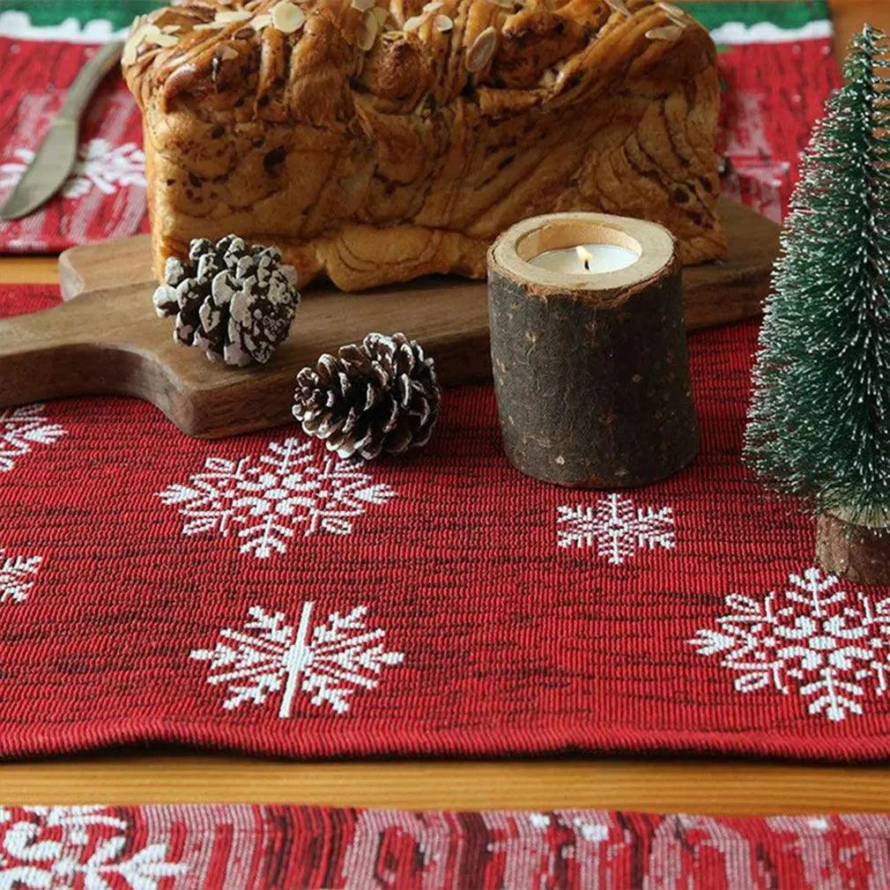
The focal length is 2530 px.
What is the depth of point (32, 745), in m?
0.708
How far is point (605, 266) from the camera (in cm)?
81.3
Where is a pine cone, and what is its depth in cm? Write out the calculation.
Pixel: (231, 299)
Edges: (165, 281), (292, 317)
Size in the image = √((292 − 165)² + (317 − 281)²) = 132 px
Real size ≈ 4.4 cm
Distance from the camera = focal length × real size ÷ size in the image = 2530 × 4.4 ÷ 132 = 84.3 cm
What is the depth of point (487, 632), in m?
0.747
